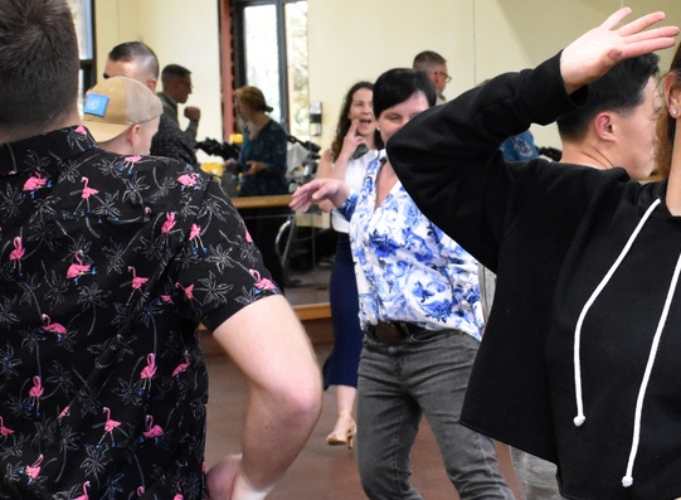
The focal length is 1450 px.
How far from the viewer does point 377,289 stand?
3.72 meters

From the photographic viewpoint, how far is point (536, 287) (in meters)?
1.86

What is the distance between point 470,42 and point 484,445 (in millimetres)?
6639

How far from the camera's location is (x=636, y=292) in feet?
5.66

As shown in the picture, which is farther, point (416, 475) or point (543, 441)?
point (416, 475)

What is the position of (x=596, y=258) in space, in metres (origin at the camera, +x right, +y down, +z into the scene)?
(0.32, 0.01, 1.80)

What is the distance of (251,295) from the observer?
1634 millimetres

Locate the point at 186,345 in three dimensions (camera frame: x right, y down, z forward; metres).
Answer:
(-0.18, 0.11, 1.73)

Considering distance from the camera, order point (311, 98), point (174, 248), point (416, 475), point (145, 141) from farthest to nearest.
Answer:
point (311, 98)
point (416, 475)
point (145, 141)
point (174, 248)

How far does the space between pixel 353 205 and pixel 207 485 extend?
2.66 m

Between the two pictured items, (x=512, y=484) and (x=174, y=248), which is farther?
(x=512, y=484)

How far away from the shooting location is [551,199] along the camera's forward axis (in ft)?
6.15

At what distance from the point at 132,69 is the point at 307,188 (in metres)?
1.77

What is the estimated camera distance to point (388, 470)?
3732 mm

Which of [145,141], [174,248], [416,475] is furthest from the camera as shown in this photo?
[416,475]

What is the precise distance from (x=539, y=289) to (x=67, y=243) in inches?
23.8

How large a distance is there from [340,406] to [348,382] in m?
0.18

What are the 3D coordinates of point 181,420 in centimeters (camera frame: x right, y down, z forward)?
(-19, 20, 171)

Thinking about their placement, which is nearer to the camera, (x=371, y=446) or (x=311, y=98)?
(x=371, y=446)

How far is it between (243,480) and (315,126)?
8.24 meters

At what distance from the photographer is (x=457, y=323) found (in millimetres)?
3679

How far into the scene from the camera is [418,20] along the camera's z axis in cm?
1001

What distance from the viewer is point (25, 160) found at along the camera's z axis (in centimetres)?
166
